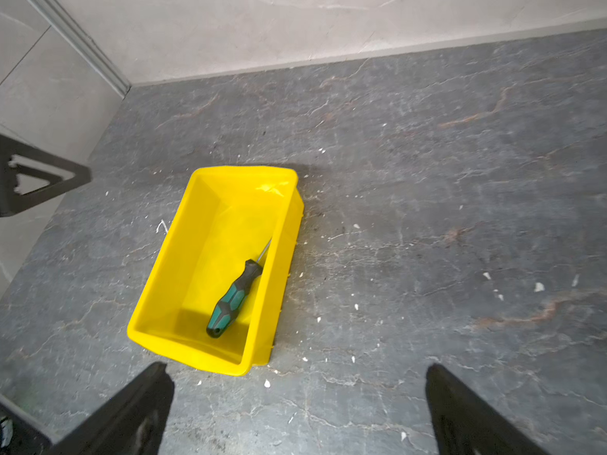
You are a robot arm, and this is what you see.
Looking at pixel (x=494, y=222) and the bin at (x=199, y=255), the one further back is the bin at (x=199, y=255).
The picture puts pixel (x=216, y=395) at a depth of 338 mm.
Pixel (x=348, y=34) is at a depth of 512 mm.
